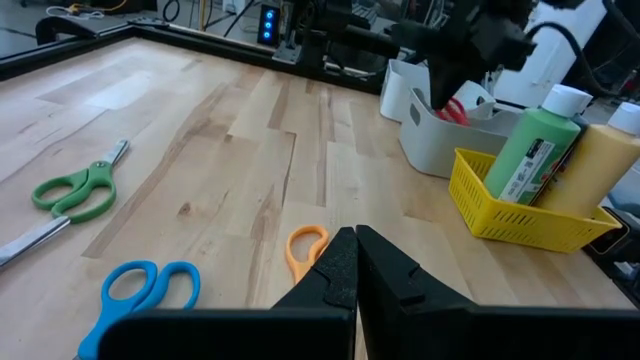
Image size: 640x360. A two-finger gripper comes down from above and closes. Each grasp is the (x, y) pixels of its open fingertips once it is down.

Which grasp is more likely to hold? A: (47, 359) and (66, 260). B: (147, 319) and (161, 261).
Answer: B

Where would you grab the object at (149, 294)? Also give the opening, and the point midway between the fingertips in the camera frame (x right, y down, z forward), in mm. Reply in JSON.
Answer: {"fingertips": [[152, 255], [154, 323]], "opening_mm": 56, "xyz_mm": [-113, 68, 214]}

